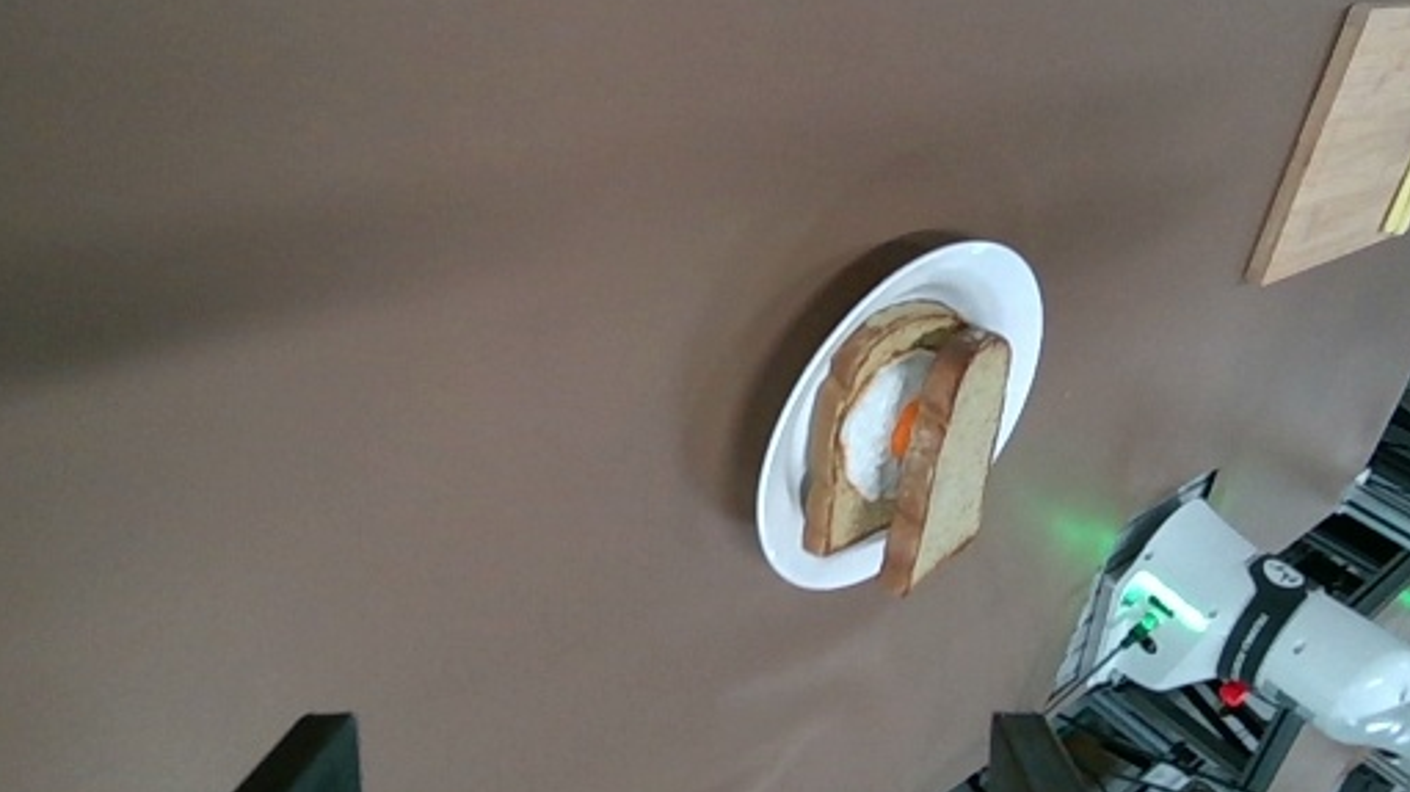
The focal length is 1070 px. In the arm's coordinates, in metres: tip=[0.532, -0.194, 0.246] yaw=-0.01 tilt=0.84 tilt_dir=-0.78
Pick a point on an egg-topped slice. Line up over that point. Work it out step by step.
Egg-topped slice: pixel (881, 426)
Going straight down, the gripper lands at: (191, 164)
Gap right in the image ≈ 0.277 m
Gap up in the image ≈ -0.237 m
Image right, in the arm's axes = (cos(yaw), sin(yaw)) = (cos(-0.01), sin(-0.01)) = (1.000, -0.010)
Image up, in the arm's axes = (-sin(yaw), cos(yaw)) = (0.010, 1.000)
Move = gap right × image right + gap up × image up = 0.277 × (1.000, -0.010) + (-0.237) × (0.010, 1.000) = (0.275, -0.240) m
Target = tip + move = (0.532, -0.194) + (0.275, -0.240) = (0.807, -0.434) m
Length of the move = √(0.275² + (-0.240)²) = 0.365 m
Lined up already (within 0.02 m)? 0.365 ≥ 0.02, so no
